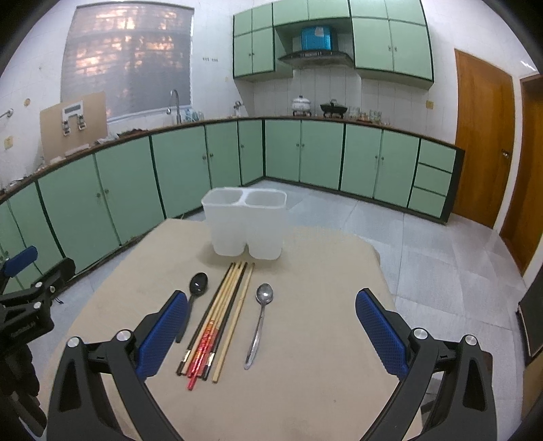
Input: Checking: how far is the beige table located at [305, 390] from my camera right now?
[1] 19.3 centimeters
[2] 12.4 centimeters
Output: 1
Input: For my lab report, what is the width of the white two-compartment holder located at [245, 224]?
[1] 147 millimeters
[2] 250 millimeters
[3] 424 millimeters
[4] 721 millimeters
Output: 1
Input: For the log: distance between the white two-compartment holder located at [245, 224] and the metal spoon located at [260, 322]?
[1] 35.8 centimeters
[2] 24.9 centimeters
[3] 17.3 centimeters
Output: 3
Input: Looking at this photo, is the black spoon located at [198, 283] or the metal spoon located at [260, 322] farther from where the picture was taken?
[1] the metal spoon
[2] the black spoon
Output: 2
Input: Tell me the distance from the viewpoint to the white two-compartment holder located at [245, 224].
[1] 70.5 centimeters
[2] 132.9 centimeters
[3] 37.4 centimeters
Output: 3
